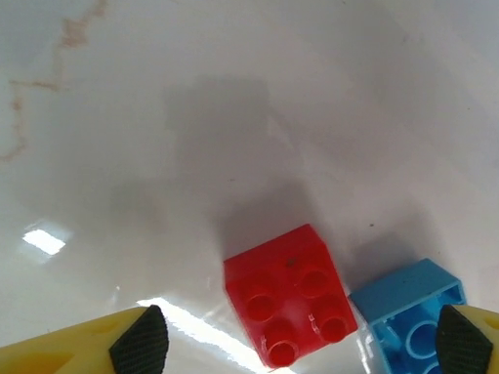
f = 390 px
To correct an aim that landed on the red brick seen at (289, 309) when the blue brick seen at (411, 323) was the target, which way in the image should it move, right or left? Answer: right
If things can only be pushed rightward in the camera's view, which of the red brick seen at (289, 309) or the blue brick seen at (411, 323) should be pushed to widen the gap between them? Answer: the blue brick
